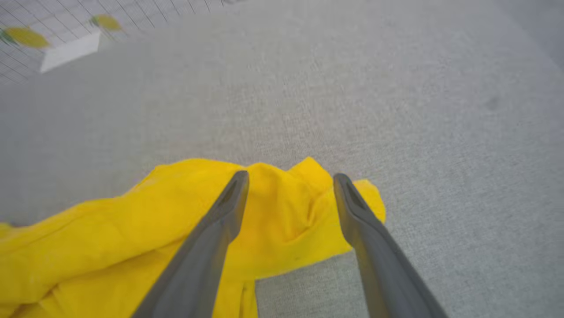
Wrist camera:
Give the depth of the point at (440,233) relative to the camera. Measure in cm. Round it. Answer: 16 cm
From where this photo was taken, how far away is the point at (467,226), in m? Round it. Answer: 0.16 m
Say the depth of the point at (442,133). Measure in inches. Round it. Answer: 7 in
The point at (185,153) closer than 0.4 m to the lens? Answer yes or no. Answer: Yes
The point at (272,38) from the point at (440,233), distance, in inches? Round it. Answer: 10 in
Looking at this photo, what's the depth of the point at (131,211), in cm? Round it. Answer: 13 cm
